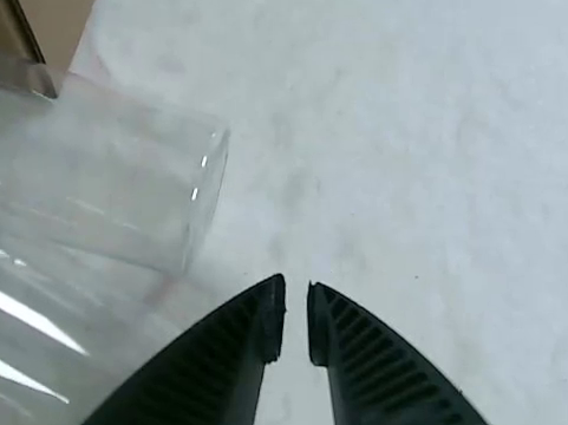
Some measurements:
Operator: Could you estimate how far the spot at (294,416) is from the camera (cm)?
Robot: 14.9
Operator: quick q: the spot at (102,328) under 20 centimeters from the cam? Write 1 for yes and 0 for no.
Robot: 1
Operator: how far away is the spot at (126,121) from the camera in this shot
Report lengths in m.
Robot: 0.171
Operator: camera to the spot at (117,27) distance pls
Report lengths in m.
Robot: 0.183
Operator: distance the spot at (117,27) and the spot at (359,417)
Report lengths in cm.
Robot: 15.1
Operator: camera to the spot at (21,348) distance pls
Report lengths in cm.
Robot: 14.6
